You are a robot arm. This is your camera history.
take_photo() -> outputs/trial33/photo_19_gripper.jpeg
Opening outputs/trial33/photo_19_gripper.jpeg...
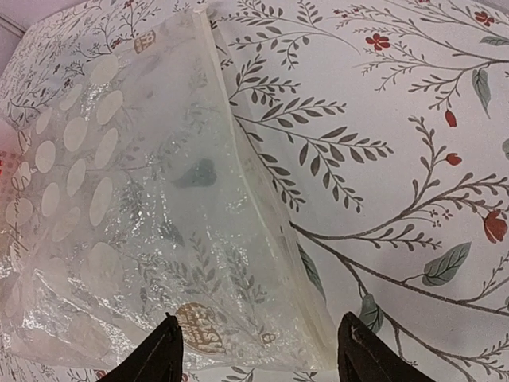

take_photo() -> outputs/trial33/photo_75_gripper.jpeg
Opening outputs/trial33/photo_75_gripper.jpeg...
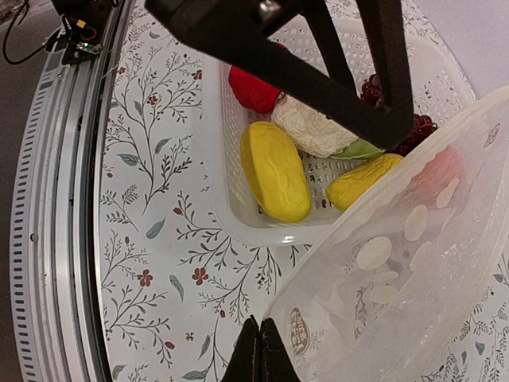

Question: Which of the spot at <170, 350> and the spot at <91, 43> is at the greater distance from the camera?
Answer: the spot at <91, 43>

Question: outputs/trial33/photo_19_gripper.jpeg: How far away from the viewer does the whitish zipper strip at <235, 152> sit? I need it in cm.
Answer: 15.8 cm

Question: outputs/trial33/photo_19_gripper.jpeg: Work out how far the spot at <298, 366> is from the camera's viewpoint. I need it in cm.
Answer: 12.0 cm

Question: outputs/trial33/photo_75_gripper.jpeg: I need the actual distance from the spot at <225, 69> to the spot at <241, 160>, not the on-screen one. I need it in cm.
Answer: 10.3 cm

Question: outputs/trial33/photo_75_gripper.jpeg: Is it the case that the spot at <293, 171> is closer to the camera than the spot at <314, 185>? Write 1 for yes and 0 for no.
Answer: 1

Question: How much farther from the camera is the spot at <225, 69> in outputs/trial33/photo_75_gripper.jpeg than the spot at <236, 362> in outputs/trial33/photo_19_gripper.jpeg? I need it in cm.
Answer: 14.4 cm

